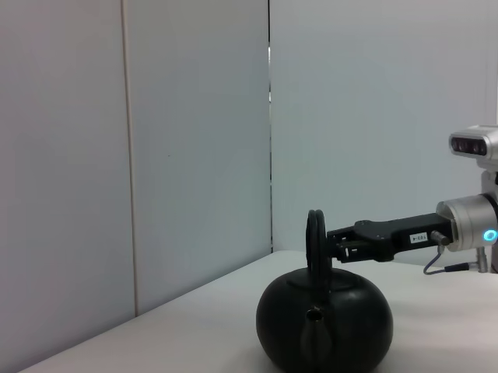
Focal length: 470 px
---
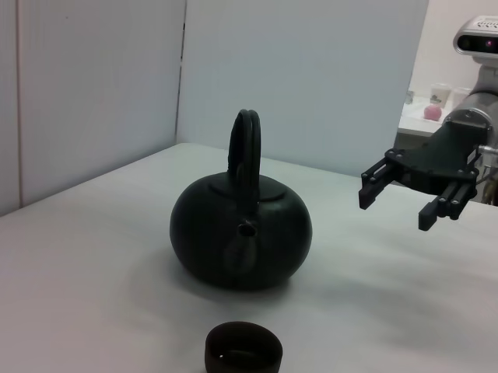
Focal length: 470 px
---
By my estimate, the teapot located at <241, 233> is 383 mm from the camera.
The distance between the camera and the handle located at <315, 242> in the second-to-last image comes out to 451 mm.
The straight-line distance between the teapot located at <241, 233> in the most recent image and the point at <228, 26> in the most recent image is 542 mm.
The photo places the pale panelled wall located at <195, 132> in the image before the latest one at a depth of 728 mm.
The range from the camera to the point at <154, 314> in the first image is 629 mm.
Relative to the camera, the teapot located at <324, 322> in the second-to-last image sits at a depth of 410 mm.
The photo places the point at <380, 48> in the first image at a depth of 831 mm.
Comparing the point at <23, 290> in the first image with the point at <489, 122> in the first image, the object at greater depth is the point at <489, 122> in the first image.
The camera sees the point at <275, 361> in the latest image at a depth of 308 mm.
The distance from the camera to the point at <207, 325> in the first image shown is 587 mm.
